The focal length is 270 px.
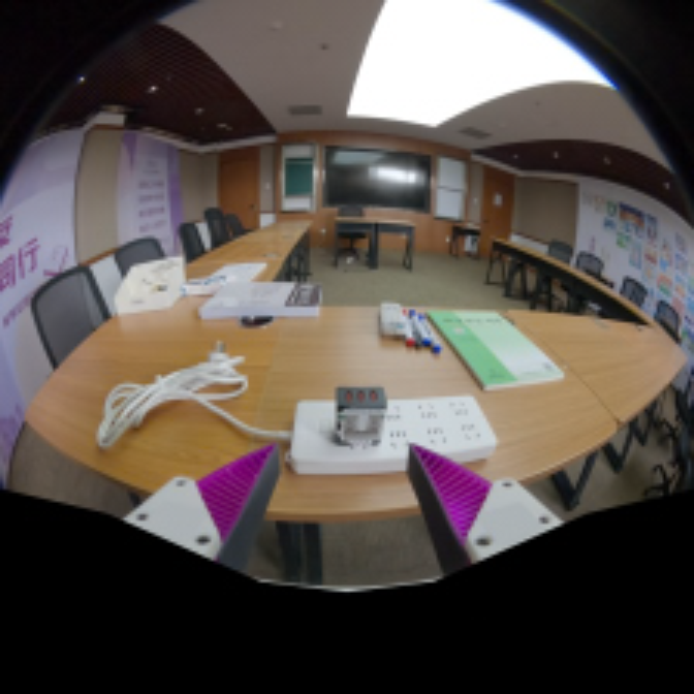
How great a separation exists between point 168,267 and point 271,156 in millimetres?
5425

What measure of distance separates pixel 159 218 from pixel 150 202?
0.388 m

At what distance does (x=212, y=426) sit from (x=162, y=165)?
16.441ft

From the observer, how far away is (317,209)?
5.145 m

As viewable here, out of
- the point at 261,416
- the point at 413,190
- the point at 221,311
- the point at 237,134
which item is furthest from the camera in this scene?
the point at 413,190

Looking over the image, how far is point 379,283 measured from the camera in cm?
340.0

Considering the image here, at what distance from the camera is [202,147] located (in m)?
3.872

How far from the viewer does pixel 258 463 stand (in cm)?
12.2

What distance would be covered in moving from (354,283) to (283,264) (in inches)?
91.49

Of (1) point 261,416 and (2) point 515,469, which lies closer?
(2) point 515,469

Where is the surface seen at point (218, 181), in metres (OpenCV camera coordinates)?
(-2.821, -3.603, 4.609)

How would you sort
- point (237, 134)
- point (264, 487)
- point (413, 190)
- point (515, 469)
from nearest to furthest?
1. point (264, 487)
2. point (515, 469)
3. point (237, 134)
4. point (413, 190)

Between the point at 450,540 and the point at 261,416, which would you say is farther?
the point at 261,416

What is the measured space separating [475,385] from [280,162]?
588.8 cm

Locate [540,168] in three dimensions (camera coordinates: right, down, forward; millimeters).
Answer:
(4479, -4106, 3897)

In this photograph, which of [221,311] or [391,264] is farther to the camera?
[391,264]

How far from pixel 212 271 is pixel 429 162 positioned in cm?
578.7

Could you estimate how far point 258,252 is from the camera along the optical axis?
4.245 ft

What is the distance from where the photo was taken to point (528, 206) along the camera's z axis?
4939mm

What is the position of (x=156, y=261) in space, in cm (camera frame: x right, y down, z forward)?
(-62.2, -27.4, 68.7)

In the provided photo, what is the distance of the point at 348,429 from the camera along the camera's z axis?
0.247 metres

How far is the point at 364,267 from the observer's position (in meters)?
4.084

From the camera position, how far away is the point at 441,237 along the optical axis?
222.85 inches
